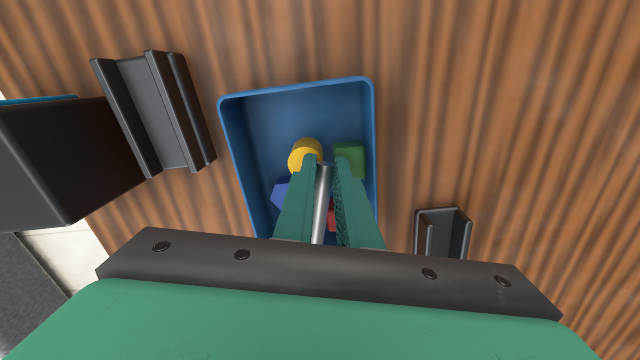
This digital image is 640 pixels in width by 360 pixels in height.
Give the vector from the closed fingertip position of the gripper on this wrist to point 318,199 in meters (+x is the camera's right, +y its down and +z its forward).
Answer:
(-0.005, 0.028, -0.008)

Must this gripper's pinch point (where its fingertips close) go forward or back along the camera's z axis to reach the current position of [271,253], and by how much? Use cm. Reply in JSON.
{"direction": "back", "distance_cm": 13.6}

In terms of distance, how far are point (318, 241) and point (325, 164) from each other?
0.238 ft

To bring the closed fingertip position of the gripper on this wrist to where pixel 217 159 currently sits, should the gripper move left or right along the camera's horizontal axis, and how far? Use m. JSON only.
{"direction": "left", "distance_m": 0.114}

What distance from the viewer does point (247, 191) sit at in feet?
0.70

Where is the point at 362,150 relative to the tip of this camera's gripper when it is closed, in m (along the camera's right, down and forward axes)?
(0.034, -0.016, 0.001)

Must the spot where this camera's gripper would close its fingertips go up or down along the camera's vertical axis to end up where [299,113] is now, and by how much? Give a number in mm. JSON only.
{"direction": "up", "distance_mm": 53}

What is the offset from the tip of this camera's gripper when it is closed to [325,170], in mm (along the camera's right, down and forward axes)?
(0, 3, -16)

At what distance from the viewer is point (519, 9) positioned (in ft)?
0.62

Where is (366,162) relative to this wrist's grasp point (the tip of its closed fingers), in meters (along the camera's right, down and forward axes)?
(0.042, -0.006, 0.022)

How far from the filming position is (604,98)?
215 millimetres

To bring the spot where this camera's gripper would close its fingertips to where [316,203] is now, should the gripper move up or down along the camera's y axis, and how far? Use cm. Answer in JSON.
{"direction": "down", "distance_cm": 3.2}

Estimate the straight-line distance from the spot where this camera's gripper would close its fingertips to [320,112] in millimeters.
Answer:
55

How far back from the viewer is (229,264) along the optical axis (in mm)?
66

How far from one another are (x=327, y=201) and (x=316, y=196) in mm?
11

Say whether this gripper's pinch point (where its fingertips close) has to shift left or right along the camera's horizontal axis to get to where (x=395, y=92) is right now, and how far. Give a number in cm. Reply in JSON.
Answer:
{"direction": "right", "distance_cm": 6.6}

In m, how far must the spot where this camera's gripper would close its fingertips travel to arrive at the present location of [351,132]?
0.05

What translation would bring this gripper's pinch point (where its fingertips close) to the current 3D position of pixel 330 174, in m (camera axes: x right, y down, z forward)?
(0.005, 0.007, -0.013)

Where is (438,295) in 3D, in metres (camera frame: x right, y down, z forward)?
(0.034, 0.033, 0.065)
